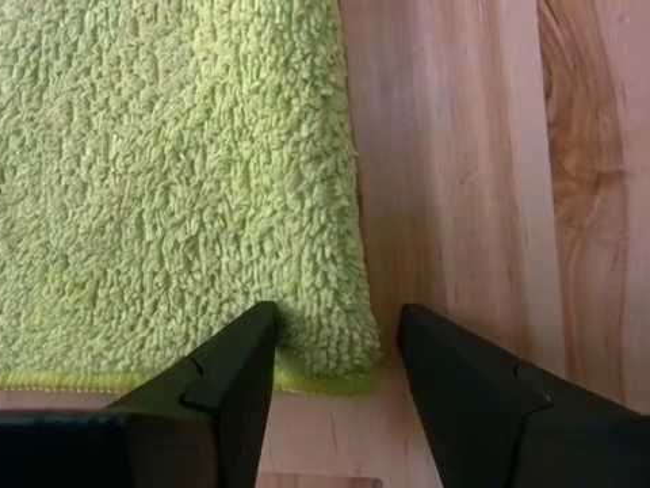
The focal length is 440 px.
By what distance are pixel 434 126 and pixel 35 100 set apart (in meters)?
0.114

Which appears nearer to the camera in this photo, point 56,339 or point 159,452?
point 159,452

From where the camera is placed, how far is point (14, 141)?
12.7 cm

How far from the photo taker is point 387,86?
0.356ft

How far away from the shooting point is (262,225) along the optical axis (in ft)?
0.357

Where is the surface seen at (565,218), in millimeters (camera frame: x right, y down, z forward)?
(55, -6, 102)

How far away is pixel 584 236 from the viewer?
101mm

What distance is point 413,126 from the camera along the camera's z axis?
108 mm

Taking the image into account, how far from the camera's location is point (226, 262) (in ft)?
0.369

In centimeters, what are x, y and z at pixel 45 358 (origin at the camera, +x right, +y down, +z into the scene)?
(-8.1, 3.3, 12.3)

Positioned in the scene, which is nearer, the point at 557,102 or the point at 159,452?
the point at 159,452

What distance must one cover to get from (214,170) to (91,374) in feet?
0.220

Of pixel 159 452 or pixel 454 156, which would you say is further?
pixel 454 156

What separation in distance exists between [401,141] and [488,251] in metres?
0.033

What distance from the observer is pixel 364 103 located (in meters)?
0.110

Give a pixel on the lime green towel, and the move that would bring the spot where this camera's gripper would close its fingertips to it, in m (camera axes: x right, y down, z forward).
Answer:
(117,191), offset (-0.064, -0.035, 0.010)

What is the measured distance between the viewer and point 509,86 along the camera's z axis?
10.4cm

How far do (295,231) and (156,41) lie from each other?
0.067m
